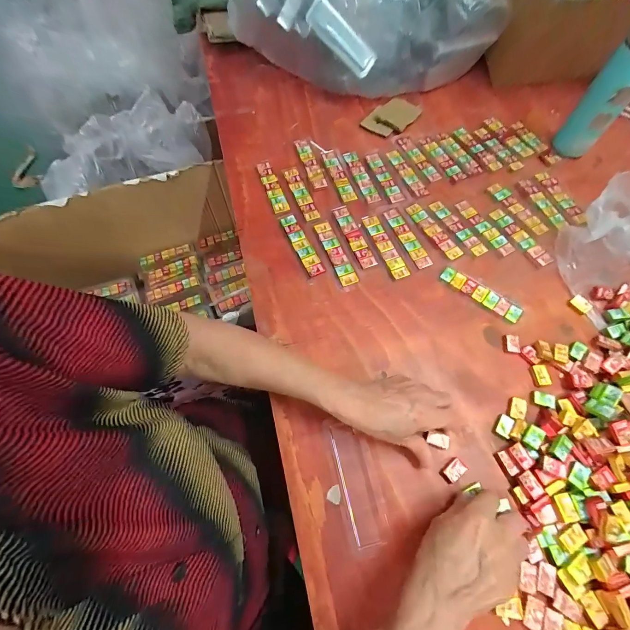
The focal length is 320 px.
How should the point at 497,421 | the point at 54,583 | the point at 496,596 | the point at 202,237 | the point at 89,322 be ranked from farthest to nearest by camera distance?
the point at 202,237 → the point at 497,421 → the point at 496,596 → the point at 89,322 → the point at 54,583

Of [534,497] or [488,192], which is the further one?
[488,192]

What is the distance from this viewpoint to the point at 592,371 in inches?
15.55

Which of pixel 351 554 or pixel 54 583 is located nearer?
pixel 54 583

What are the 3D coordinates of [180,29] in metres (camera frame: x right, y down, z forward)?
(-0.378, -0.809, 0.891)

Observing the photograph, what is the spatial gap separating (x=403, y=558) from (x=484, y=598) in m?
0.084

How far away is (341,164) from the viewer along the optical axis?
55.5cm

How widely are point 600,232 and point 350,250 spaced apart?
338mm

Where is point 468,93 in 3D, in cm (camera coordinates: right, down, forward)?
(33.8, -48.5, 67.5)

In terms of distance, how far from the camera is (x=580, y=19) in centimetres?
54.5

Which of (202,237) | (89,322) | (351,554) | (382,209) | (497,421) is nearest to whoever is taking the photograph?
(89,322)

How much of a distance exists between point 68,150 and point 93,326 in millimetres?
996

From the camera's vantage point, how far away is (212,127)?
3.125 feet

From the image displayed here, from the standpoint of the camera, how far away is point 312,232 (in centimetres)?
50.2

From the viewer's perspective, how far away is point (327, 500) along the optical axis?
349 millimetres

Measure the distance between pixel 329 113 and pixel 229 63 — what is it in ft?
0.904

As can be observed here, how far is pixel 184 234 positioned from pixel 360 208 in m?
0.502

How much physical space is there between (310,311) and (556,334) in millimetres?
341

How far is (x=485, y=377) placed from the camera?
1.341ft

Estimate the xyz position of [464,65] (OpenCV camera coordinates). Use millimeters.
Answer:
(310, -516, 635)

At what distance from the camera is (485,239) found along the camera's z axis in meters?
0.489

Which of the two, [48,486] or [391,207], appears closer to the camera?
[48,486]

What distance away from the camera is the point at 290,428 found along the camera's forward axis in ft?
1.248
